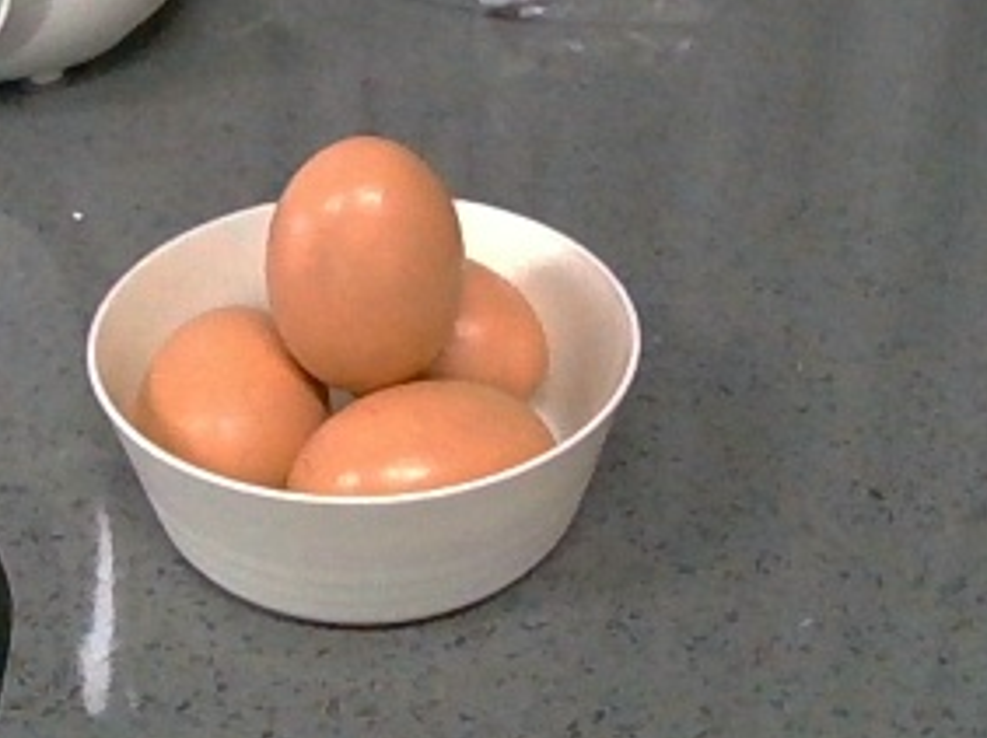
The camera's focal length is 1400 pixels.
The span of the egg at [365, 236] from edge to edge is 4.0 centimetres.
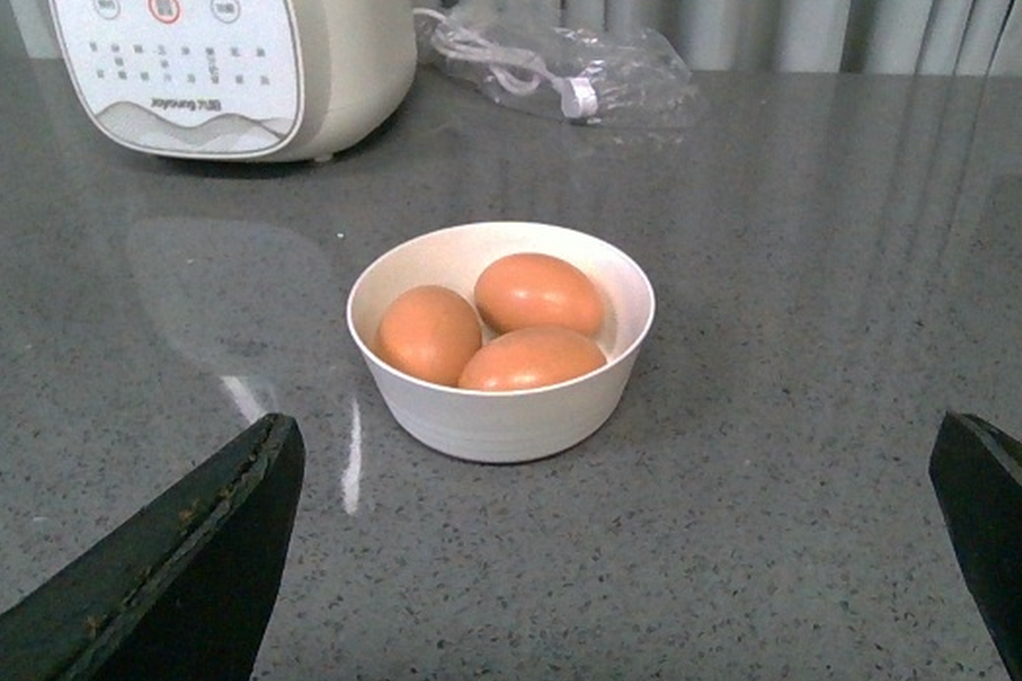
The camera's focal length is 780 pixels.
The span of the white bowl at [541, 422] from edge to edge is 10.9 centimetres.
